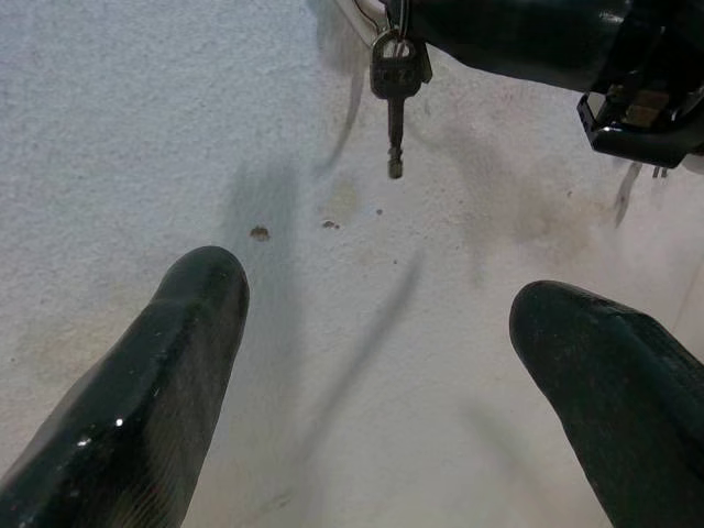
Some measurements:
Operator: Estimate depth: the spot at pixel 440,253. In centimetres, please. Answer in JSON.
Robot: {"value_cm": 27.2}
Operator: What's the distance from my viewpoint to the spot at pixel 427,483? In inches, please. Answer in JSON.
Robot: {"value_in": 14.7}
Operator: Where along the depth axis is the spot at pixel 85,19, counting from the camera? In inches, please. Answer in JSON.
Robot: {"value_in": 5.6}
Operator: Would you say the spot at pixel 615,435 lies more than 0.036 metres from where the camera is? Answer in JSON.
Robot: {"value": true}
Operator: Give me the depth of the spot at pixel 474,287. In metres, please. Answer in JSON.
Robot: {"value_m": 0.301}
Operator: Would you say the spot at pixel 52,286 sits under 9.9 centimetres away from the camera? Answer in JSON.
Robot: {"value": false}
